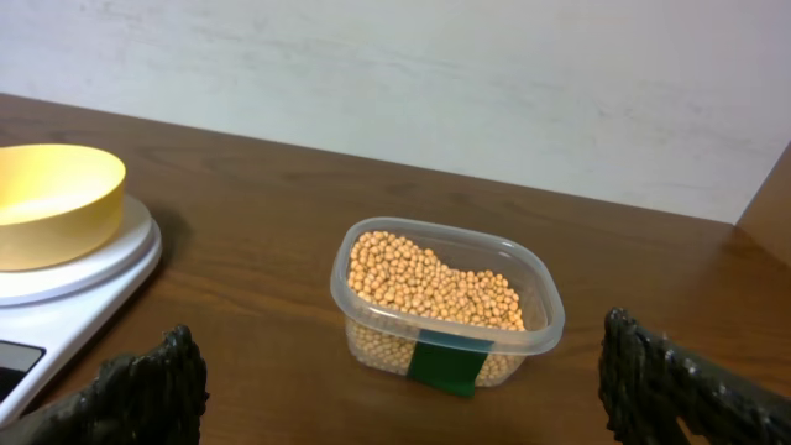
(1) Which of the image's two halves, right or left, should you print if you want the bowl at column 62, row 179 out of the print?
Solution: right
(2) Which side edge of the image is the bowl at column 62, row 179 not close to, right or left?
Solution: right
